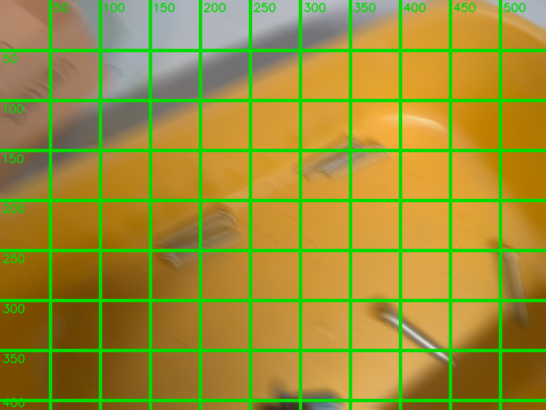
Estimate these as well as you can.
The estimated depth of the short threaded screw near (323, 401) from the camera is 0.173 m.
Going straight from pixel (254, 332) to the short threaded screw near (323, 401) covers 0.039 m.
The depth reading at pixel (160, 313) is 0.175 m.
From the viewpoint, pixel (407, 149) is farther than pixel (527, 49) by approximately 0.051 m.
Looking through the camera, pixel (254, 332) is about 0.177 m away.
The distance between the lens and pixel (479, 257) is 0.194 m.
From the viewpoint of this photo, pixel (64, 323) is 0.171 m away.
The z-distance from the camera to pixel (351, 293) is 0.185 m.
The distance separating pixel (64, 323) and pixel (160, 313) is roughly 0.038 m.
